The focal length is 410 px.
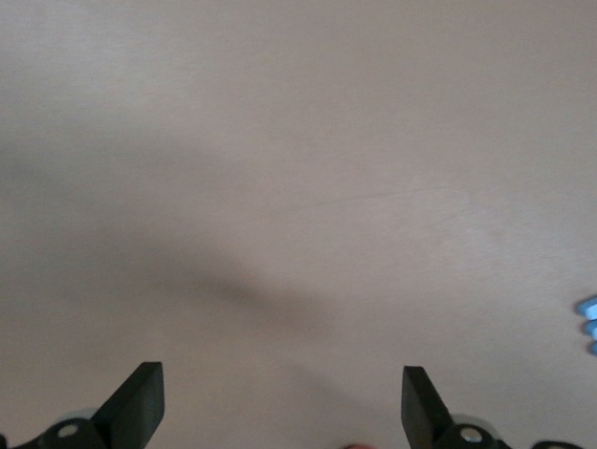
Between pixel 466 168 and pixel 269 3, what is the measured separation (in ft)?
0.467

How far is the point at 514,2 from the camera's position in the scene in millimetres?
224

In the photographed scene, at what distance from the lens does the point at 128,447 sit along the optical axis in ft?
0.399

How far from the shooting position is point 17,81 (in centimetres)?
22.4

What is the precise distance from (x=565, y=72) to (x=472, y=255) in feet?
0.380

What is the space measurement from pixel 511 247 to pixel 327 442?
0.160 metres

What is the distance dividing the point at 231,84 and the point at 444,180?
131 mm

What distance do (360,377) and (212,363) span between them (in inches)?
3.47

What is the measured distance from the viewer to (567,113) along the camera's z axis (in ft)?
0.750

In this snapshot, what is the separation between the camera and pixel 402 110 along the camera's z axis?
0.227 metres

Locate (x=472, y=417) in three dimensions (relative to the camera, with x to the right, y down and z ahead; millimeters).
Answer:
(107, 118, 242)

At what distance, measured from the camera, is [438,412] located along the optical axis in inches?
4.52

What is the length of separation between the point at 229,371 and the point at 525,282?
0.183m

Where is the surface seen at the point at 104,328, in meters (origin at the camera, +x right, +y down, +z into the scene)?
(-0.112, 0.060, 0.234)

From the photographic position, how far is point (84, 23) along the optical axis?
222 mm

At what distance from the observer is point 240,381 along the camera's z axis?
9.37 inches

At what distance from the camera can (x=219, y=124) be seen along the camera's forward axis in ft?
0.743

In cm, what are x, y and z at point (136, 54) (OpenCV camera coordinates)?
(-8.8, -9.2, 22.3)
